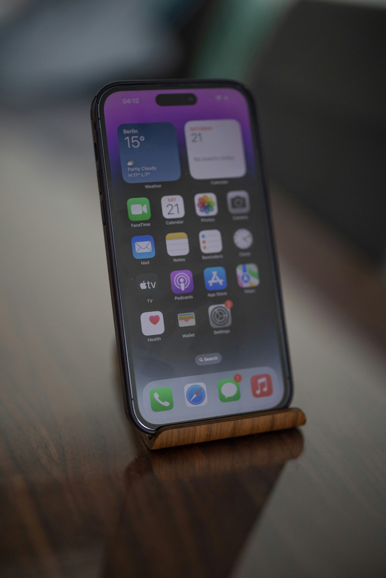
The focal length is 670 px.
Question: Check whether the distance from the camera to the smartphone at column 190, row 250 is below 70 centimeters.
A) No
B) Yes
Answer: B

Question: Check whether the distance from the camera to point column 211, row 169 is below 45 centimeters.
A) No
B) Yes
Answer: B

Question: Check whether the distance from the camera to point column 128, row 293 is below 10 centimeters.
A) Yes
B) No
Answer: B

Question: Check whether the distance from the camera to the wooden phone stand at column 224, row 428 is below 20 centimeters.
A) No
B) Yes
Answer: A

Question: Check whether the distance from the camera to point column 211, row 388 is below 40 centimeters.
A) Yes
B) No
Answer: A

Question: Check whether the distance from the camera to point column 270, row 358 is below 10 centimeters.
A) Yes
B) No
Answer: B

